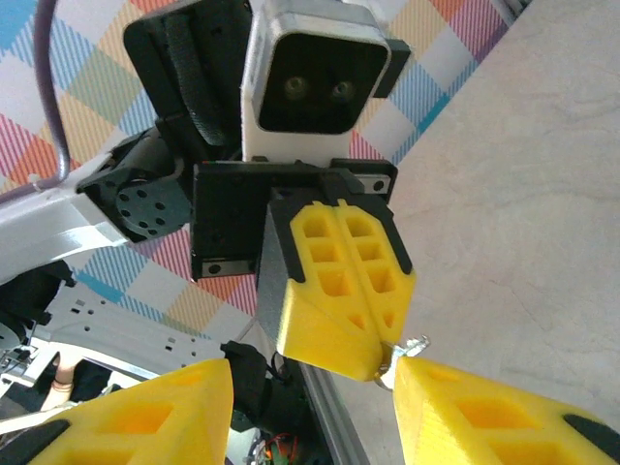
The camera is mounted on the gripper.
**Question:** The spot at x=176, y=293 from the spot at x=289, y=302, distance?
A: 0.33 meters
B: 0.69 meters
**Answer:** B: 0.69 meters

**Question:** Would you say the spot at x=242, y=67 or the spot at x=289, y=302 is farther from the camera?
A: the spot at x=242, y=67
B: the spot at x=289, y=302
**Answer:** A: the spot at x=242, y=67

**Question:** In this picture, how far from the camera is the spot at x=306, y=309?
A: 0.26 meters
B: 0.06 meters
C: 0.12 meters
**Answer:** C: 0.12 meters

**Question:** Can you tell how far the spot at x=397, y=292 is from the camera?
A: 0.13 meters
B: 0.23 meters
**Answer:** A: 0.13 meters

